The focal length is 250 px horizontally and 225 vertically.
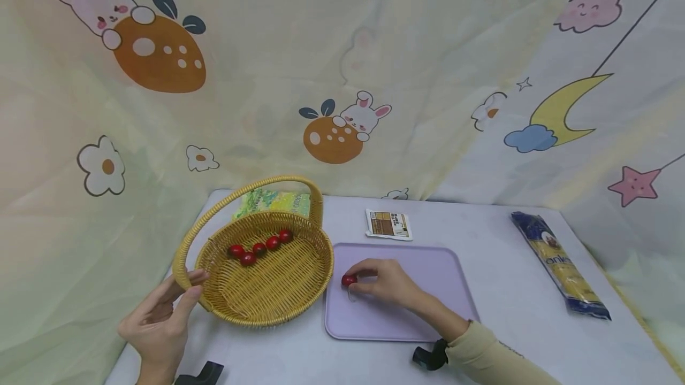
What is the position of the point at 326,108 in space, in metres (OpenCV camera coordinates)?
(-0.027, -0.183, 0.491)

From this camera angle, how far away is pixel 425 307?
0.402 m

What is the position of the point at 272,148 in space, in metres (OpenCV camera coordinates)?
(-0.158, -0.111, 0.576)

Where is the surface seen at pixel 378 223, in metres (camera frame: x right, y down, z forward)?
(0.098, 0.090, 0.641)

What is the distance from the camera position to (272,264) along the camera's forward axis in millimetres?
542

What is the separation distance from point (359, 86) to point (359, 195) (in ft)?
1.145

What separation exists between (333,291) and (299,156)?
0.342 m

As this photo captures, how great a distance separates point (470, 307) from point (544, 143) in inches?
16.84

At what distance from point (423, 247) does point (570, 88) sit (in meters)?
0.456

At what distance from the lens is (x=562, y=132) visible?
532 mm

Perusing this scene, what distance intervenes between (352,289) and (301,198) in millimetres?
295

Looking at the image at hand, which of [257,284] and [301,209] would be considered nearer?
[257,284]

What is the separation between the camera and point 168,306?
1.233 feet

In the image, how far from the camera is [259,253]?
0.549 m

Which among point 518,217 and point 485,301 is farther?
point 518,217

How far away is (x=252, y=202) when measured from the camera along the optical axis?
0.647 meters

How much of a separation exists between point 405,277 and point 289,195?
380mm

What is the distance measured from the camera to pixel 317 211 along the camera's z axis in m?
0.503

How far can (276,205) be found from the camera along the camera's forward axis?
2.112 ft

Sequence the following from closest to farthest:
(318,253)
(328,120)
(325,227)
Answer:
(328,120)
(318,253)
(325,227)

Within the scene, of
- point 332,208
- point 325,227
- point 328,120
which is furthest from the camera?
point 332,208

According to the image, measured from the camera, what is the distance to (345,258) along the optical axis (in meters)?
0.576
